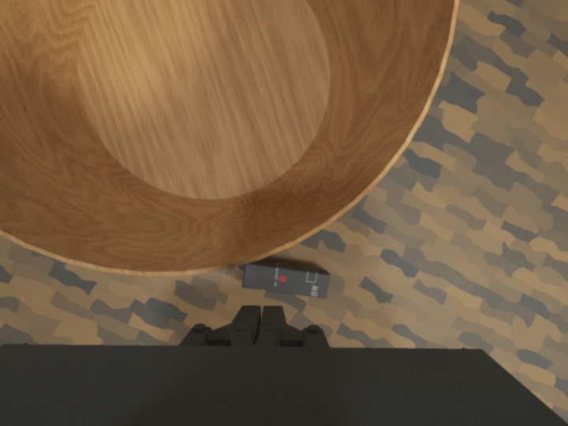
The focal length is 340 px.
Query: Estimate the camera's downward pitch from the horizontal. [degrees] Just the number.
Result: 84
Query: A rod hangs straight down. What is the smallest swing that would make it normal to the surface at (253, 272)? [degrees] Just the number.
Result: 0
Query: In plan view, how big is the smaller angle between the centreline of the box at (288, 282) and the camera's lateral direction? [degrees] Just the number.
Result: 9
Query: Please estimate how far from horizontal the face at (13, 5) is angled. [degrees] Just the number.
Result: 76
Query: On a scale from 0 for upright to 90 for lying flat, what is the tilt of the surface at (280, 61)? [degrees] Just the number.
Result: 90
